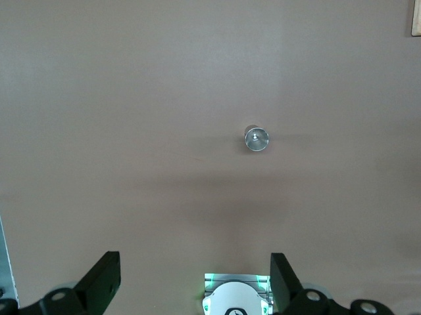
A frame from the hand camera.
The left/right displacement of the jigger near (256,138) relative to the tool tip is 10.3 centimetres right.
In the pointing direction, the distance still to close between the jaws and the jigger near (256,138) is 39.4 centimetres.
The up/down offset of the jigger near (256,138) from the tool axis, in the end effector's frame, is 7.5 centimetres up.
